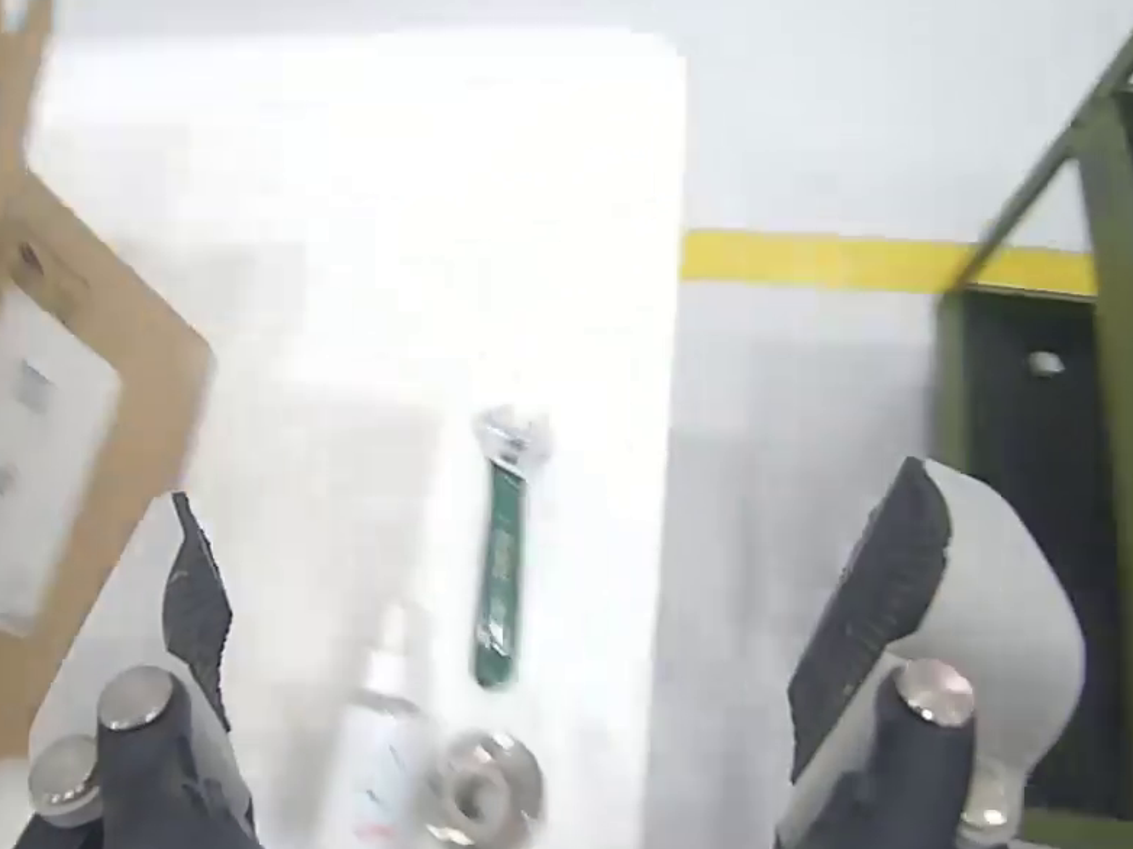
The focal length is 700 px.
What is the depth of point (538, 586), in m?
0.350
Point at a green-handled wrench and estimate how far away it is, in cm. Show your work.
Location: (512, 441)
Edges: (509, 681), (512, 408)
Size in pixels = sqrt((512 - 509)^2 + (681 - 408)^2) = 273 px
Real size: about 14.4 cm
Depth = focal length * real size / size in pixels = 700 * 14.4 / 273 = 36.9 cm
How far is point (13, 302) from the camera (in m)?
0.273
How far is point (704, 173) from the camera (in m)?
1.190
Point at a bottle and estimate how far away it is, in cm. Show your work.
Location: (370, 797)
Edges: (337, 741), (422, 752)
Size in pixels = sqrt((422 - 337)^2 + (752 - 741)^2) = 86 px
Real size: about 4.2 cm
Depth = focal length * real size / size in pixels = 700 * 4.2 / 86 = 34.2 cm
